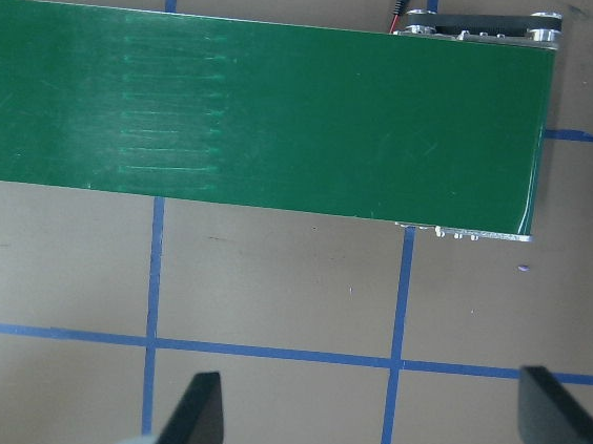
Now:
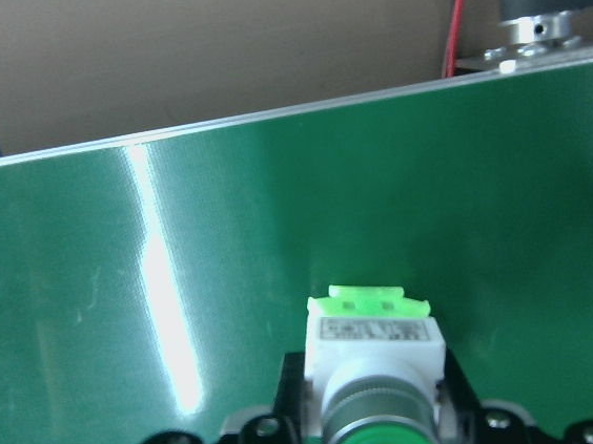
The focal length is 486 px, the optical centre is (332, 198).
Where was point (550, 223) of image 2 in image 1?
[386, 97]
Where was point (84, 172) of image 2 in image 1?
[222, 27]
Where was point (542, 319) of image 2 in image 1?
[375, 138]
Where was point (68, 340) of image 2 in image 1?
[189, 92]
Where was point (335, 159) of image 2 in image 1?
[313, 48]
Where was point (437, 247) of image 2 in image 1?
[342, 94]
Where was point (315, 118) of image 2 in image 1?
[310, 31]
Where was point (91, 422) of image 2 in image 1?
[183, 131]
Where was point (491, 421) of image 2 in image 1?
on the gripper
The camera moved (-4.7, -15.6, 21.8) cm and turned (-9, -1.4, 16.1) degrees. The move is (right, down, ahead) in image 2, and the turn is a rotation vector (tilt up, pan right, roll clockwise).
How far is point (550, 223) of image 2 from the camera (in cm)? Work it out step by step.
In image 1: (386, 97)
Lens distortion: small
Without the rotation = (386, 97) rotated by (9, 1.4, -16.1) degrees = (358, 1)
Disparity in y = 1 - 223 = -222 px
Pixels from centre = 1 - 198 = -197 px
Depth = (focal length × move down - pixels from centre × move ahead) / disparity = (486 × (-15.6) - (-197) × 21.8) / (-222) = (-7581.6 - (-4294.6)) / (-222) = -3287 / (-222) = 14.8 cm
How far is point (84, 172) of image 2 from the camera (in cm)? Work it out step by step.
In image 1: (222, 27)
Lens distortion: small
Without the rotation = (222, 27) rotated by (9, 1.4, -16.1) degrees = (171, -23)
Disparity in y = -23 - 172 = -195 px
Pixels from centre = -23 - 198 = -221 px
Depth = (focal length × move down - pixels from centre × move ahead) / disparity = (486 × (-15.6) - (-221) × 21.8) / (-195) = (-7581.6 - (-4817.8)) / (-195) = -2763.8 / (-195) = 14.2 cm
